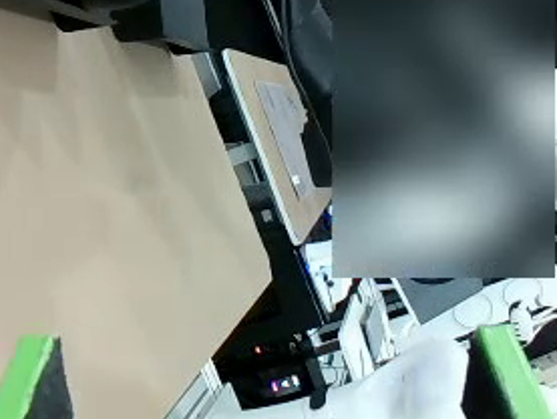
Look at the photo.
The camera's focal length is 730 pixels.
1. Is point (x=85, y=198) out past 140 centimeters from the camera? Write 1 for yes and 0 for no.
0
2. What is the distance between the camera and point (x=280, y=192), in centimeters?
It's about 208 centimeters away.
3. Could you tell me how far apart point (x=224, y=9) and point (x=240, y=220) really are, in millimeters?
4475 millimeters
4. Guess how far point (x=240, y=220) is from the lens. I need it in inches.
Its depth is about 45 inches.
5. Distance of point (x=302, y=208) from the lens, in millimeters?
It's 2362 millimeters away.
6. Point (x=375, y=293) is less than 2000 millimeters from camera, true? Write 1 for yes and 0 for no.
0
